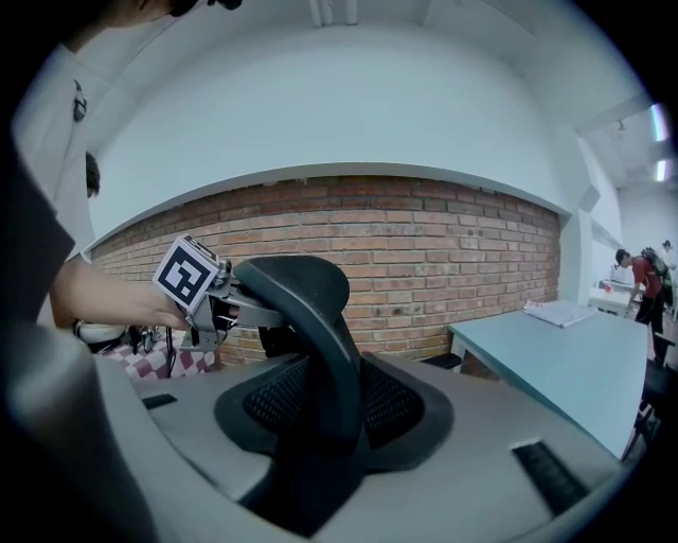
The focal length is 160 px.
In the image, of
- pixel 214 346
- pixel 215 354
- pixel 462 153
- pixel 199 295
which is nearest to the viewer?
pixel 199 295

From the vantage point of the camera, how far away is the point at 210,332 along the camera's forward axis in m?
0.170

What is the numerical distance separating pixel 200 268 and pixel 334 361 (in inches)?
6.65

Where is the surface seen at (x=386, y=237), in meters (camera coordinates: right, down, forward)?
(0.196, -0.135, 0.638)

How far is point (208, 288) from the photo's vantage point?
0.155 meters

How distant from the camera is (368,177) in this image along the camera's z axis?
616 millimetres

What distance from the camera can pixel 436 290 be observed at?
0.645 meters

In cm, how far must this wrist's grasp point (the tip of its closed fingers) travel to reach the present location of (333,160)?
57.6

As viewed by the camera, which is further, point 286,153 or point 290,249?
point 290,249

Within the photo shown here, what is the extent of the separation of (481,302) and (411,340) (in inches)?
16.52

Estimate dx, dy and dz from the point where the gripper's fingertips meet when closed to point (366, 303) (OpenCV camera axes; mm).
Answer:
(123, 92, 554)

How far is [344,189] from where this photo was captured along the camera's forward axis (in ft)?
2.049

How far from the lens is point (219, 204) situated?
640 millimetres

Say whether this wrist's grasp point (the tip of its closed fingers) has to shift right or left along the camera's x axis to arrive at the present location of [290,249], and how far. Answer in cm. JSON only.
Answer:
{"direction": "left", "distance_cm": 19.5}

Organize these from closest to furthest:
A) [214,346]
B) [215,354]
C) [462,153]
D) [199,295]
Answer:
[199,295], [214,346], [462,153], [215,354]

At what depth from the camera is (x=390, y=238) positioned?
63.7cm

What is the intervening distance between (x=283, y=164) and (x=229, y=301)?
1.734 feet

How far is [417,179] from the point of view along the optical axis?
60.9 centimetres

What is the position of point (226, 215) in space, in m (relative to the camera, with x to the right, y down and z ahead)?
(-0.534, -0.256, 0.645)

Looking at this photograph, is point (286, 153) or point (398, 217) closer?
point (286, 153)

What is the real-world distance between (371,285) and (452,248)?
0.414 m

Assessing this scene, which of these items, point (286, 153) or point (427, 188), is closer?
point (286, 153)

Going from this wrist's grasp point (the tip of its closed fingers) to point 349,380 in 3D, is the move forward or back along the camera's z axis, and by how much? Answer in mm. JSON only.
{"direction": "back", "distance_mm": 20}

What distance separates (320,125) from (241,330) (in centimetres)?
94.8

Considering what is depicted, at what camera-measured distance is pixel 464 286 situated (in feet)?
2.097

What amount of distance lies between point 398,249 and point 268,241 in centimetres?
55.7

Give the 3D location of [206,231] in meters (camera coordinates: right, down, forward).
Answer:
(-0.666, -0.191, 0.655)
